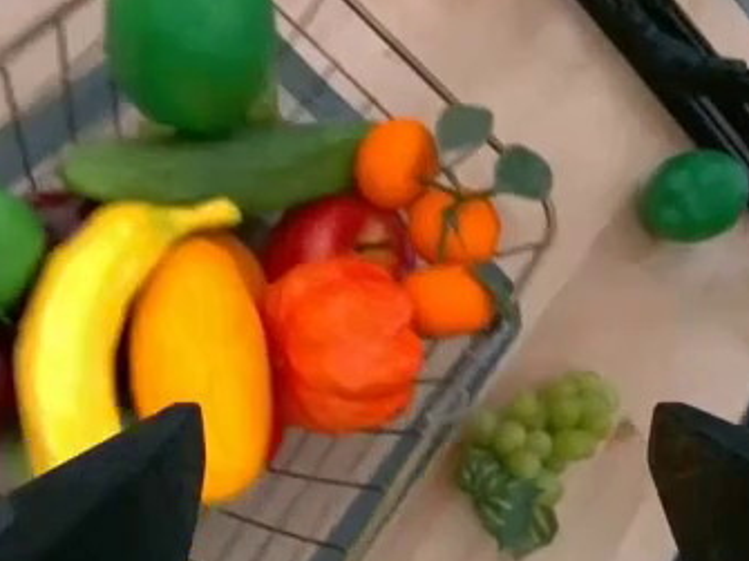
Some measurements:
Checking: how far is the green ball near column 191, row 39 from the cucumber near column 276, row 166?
around 7.5 cm
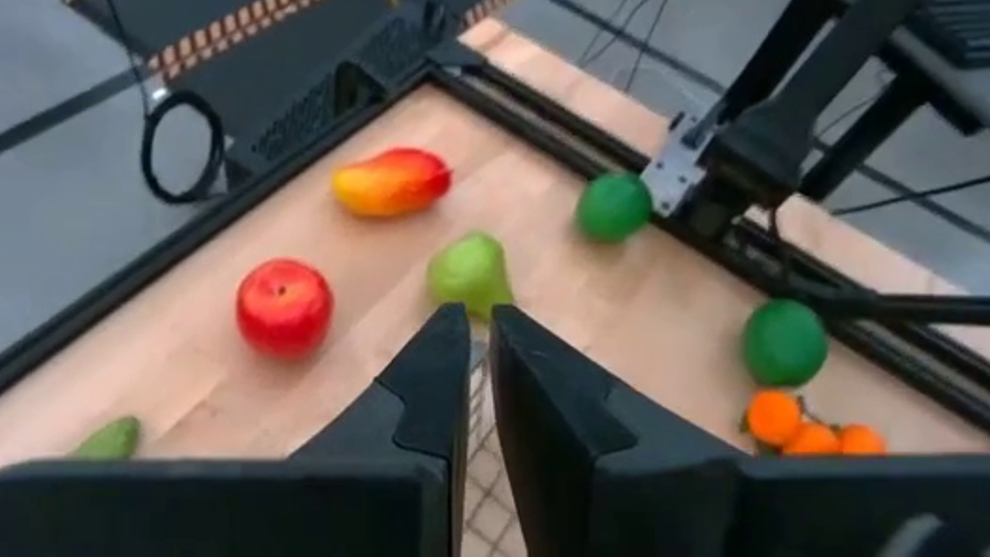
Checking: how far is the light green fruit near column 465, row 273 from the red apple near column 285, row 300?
around 15.5 cm
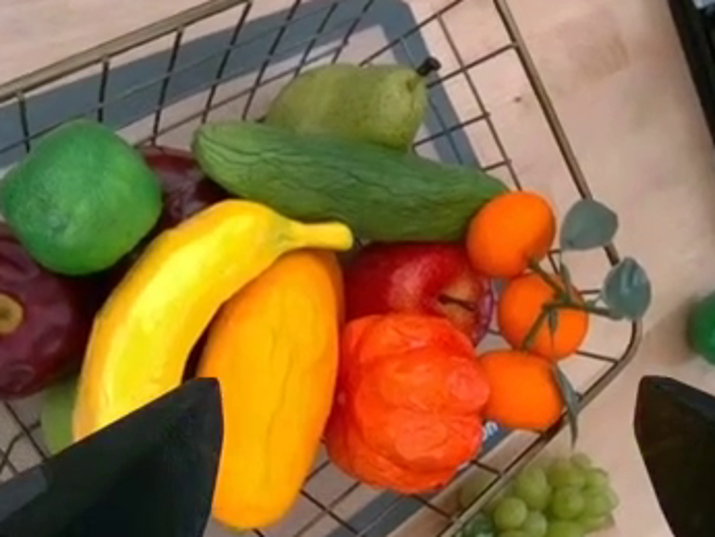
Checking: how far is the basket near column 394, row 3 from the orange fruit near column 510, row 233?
around 18.9 cm
